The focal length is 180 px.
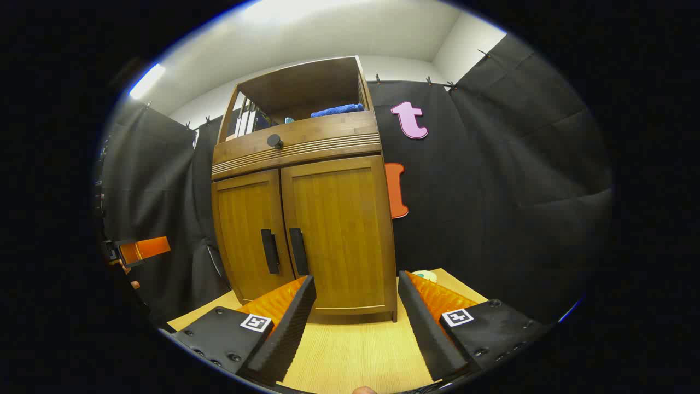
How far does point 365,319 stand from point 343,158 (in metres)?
0.667

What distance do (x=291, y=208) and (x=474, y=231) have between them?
35.63 inches

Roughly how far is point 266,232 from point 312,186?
0.657 ft

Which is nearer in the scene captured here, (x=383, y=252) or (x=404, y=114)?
(x=383, y=252)

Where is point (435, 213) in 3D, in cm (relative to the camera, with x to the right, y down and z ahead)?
(47.1, 7.9, 90.4)

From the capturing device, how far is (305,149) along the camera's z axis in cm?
45.6

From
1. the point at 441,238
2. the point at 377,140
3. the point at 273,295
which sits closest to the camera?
the point at 273,295

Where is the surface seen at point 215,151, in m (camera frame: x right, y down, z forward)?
(-0.497, -0.208, 0.478)

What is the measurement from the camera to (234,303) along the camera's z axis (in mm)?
588

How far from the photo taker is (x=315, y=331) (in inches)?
18.52

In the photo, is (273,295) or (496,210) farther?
(496,210)

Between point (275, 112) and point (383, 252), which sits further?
point (275, 112)

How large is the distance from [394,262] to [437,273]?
564 millimetres

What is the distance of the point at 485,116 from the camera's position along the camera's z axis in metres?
0.622

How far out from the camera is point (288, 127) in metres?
0.463

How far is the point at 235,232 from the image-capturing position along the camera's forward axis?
0.471 meters

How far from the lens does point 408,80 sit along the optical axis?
3.357ft

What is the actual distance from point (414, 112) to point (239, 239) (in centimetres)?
119.8

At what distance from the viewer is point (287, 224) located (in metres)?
0.462

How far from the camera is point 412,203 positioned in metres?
0.911

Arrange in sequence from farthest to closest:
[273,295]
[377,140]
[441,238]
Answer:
[441,238], [377,140], [273,295]

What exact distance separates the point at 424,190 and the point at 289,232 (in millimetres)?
754

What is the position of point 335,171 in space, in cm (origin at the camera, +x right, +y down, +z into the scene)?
(-4.1, -9.0, 45.1)
